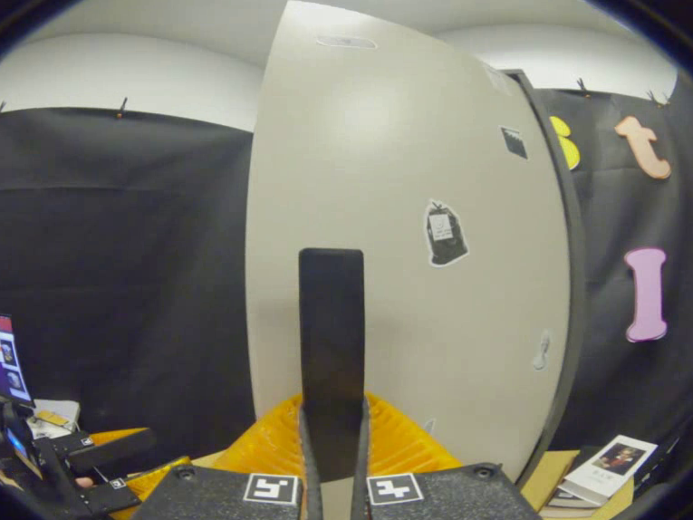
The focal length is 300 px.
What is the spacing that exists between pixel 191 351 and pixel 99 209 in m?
0.370

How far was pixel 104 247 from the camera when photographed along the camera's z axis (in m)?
0.394

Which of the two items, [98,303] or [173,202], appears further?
[173,202]

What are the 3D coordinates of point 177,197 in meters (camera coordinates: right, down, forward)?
(-0.345, -0.155, 0.511)

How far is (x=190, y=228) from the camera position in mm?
529

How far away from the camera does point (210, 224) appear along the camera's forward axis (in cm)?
56.3

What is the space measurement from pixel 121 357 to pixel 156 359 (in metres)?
0.075

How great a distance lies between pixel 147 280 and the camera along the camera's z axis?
18.02 inches

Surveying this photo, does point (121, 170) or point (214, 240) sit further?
point (214, 240)

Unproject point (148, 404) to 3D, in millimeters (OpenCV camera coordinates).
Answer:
(-396, 319, 407)

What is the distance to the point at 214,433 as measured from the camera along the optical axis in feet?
1.556

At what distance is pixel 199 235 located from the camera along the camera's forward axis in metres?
0.543

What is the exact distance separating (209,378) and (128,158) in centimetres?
54.1

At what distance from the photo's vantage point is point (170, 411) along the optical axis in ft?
1.415

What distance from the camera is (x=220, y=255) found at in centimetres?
57.3

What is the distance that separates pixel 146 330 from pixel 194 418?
0.235 meters

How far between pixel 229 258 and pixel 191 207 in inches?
5.95

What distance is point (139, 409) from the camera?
39.2 cm

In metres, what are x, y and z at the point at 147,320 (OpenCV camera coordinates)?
(-0.381, 0.123, 0.447)

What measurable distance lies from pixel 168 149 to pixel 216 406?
2.083ft
